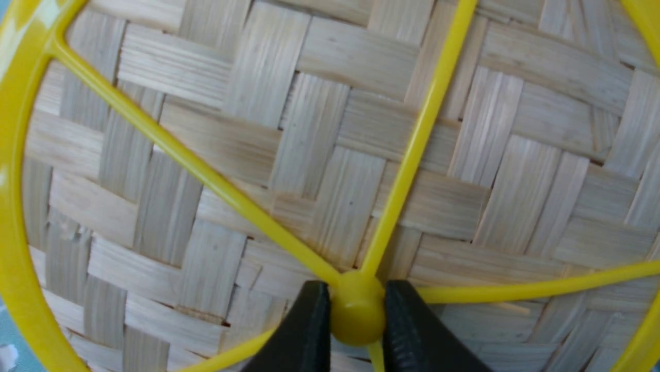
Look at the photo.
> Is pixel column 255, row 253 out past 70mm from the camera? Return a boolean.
True
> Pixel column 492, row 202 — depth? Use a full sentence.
Pixel column 492, row 202 has a depth from the camera of 134mm.
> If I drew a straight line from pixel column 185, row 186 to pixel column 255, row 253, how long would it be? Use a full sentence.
Going straight from pixel column 185, row 186 to pixel column 255, row 253 covers 28mm.
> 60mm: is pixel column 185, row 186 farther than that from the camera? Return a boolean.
True
